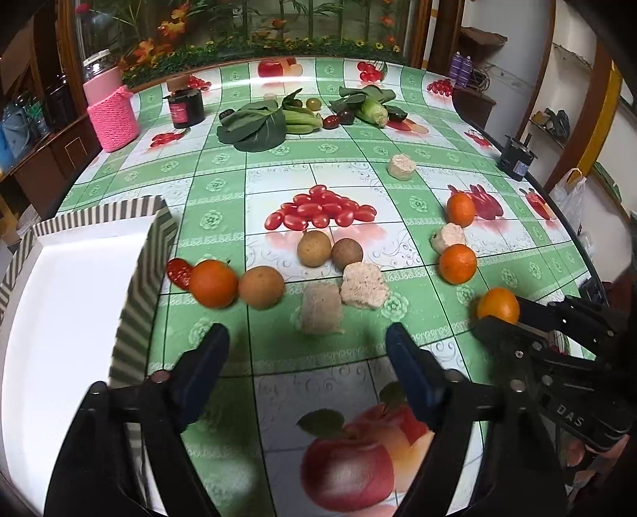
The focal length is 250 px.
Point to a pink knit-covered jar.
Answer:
[114, 117]

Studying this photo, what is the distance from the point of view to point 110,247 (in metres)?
0.17

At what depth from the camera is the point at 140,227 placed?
180 mm

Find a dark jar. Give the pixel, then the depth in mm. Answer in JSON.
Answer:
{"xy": [185, 107], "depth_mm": 292}

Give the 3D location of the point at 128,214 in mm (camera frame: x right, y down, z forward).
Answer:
(-153, -40, 168)

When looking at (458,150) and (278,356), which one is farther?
(458,150)

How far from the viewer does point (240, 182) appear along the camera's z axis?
0.23 metres

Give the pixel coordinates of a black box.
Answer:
[516, 157]

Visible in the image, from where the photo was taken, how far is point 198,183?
22.8 cm

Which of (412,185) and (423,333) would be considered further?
(412,185)

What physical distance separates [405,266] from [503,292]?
8.0 cm

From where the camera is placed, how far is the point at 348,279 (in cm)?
15.0

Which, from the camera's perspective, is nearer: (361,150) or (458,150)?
(361,150)

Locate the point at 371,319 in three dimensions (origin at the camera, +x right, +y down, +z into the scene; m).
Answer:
(0.042, 0.038, 0.152)

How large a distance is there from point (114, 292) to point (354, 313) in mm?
183

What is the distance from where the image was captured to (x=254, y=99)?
0.39m

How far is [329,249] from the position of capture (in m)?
0.16

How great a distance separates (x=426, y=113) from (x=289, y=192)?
16.46 inches

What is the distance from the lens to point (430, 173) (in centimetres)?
25.9

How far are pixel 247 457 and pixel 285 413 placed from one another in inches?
1.37
